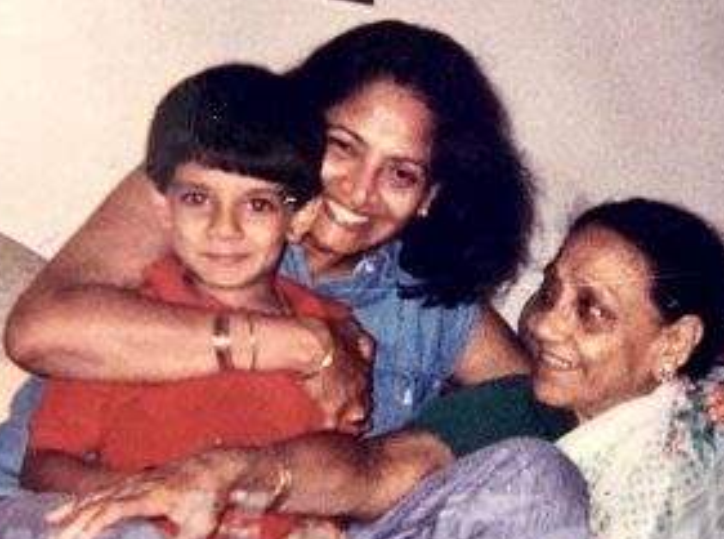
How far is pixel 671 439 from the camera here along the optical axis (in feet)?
6.37

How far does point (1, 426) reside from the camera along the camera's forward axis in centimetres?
190

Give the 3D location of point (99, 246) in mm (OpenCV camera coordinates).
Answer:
(-275, -23, 1921)

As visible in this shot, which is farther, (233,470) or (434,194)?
(434,194)

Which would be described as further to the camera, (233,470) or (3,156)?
(3,156)

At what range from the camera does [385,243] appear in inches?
86.6

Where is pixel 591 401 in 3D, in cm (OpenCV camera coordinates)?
(27, 15, 208)

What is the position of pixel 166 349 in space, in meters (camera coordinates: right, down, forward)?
(-0.19, 0.08, 1.77)

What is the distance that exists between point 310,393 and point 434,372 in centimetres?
37

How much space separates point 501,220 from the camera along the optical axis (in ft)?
7.52

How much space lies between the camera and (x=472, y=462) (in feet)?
5.66

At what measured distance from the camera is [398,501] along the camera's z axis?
179 cm

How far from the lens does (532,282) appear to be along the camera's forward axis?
321 cm

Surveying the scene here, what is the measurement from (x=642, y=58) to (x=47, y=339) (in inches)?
75.8

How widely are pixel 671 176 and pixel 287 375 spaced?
1825 mm

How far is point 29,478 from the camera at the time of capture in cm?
177

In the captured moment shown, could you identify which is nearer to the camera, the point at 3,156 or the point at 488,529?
the point at 488,529

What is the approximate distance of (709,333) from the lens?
6.97 ft

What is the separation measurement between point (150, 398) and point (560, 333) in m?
0.52

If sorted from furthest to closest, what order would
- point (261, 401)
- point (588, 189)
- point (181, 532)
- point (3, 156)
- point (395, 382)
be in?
1. point (588, 189)
2. point (3, 156)
3. point (395, 382)
4. point (261, 401)
5. point (181, 532)

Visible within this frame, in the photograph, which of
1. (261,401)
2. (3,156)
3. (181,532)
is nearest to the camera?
(181,532)

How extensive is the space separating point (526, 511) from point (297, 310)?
1.45ft

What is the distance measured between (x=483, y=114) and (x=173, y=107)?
0.44 m
